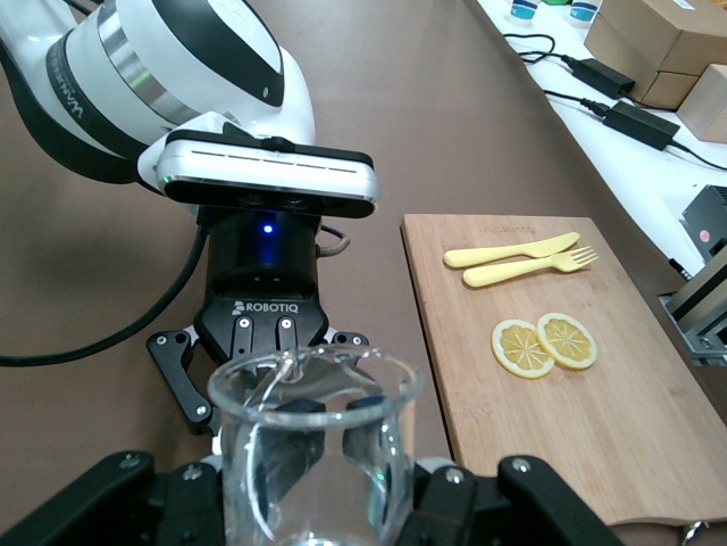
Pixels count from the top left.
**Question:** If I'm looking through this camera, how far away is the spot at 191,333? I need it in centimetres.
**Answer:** Roughly 22.8cm from the viewpoint.

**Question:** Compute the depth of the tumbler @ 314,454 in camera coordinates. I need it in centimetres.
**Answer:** Roughly 11.6cm from the viewpoint.

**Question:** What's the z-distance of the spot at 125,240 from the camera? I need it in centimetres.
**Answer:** Approximately 45.3cm.

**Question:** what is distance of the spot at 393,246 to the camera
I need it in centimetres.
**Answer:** Depth: 49.1cm.

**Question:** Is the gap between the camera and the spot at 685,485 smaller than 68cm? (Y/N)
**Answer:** Y

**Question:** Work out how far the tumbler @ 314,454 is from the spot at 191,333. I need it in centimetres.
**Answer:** Roughly 13.8cm.

